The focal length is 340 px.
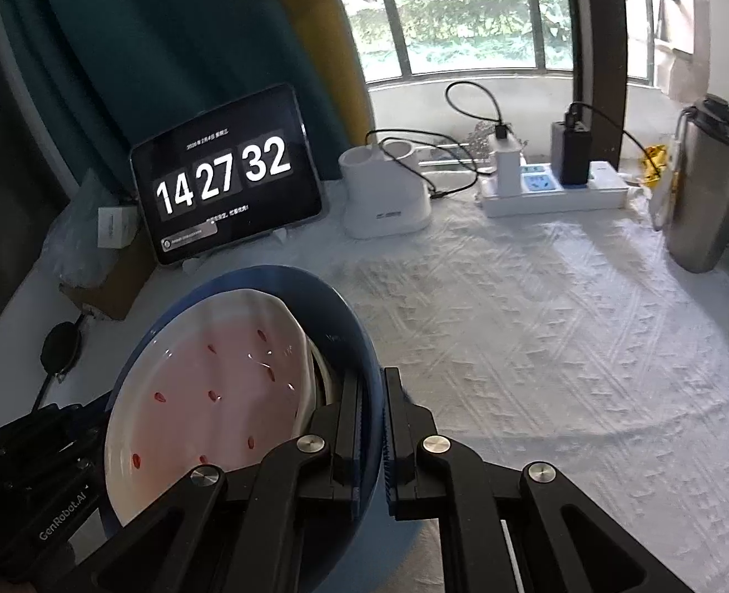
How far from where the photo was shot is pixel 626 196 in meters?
0.301

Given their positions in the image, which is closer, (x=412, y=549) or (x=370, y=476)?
(x=370, y=476)

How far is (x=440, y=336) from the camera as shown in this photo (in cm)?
27.1

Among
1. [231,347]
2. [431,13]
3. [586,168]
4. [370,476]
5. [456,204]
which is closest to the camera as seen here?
[370,476]

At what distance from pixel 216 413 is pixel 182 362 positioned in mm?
32

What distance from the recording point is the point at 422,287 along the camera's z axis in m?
0.310

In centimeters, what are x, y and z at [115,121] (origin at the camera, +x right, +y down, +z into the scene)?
(-40.1, -27.7, 38.7)

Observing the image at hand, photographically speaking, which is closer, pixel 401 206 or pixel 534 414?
pixel 534 414

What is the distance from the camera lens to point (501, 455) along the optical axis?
19.6cm

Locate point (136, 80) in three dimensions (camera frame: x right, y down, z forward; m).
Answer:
(-0.313, -0.291, 0.318)

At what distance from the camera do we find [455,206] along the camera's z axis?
377 mm

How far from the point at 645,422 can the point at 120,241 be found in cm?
55.2

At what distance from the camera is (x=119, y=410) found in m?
0.135

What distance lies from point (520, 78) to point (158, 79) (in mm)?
1694

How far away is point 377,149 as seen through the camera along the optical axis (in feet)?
1.184

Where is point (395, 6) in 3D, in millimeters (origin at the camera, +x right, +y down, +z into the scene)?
(151, -1451, 1258)

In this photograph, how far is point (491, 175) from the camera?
361 mm

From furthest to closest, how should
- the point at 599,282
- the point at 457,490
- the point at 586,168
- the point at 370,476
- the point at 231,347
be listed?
the point at 586,168
the point at 599,282
the point at 231,347
the point at 370,476
the point at 457,490

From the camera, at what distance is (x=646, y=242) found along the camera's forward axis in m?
0.269

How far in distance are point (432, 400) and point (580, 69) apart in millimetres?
502

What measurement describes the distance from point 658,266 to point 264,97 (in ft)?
1.569

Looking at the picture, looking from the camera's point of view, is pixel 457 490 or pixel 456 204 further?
pixel 456 204

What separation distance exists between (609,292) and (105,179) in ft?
2.340
